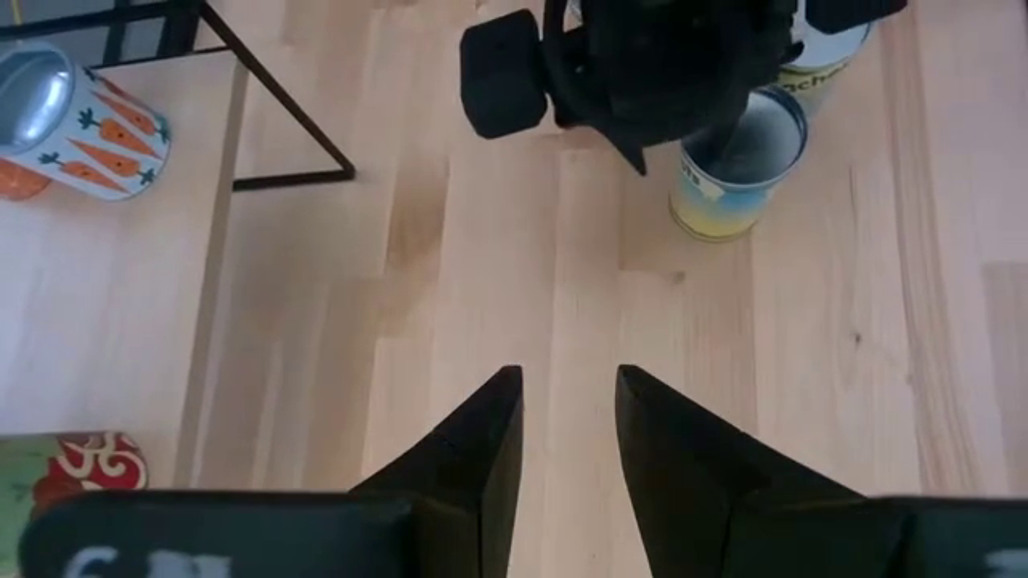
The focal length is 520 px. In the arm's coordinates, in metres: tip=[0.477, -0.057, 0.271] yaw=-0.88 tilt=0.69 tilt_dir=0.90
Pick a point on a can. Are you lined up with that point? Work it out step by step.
Can: pixel (741, 162)
Spot straight below the gripper: (602, 441)
Offset right in the image ~ 0.090 m
Offset up in the image ~ 0.146 m
Image right, in the arm's axes = (cos(yaw), sin(yaw)) = (cos(-0.88), sin(-0.88)) = (0.637, -0.771)
Image up, in the arm's axes = (-sin(yaw), cos(yaw)) = (0.771, 0.637)
Move = offset right * image right + offset up * image up = 0.090 * (0.637, -0.771) + 0.146 * (0.771, 0.637) = (0.170, 0.024) m
Target = tip + move = (0.477, -0.057) + (0.170, 0.024) = (0.647, -0.033) m
Distance to move = sqrt(0.170**2 + 0.024**2) = 0.172 m
Lined up (within 0.02 m)? 0.172 >= 0.02, so no
